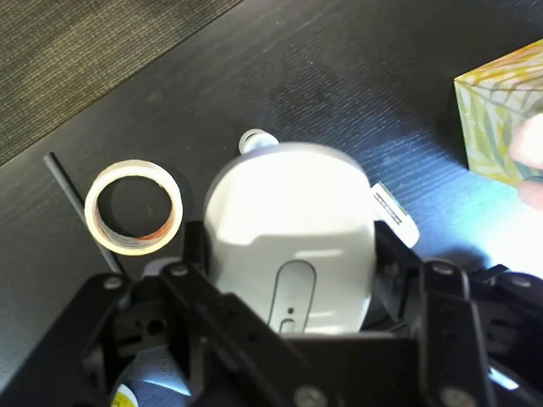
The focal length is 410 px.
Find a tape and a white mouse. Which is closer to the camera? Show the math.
Tape: at (132, 170), depth ≈ 38.8 cm
White mouse: at (293, 225), depth ≈ 14.2 cm
Compare the depths: 14.2 < 38.8
Closer to the camera: white mouse
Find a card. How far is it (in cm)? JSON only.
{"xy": [395, 215], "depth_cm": 44.6}
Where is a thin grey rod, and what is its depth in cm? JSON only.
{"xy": [63, 181], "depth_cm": 40.4}
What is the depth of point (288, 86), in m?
0.402
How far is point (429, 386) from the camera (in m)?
0.072
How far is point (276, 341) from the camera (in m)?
0.085
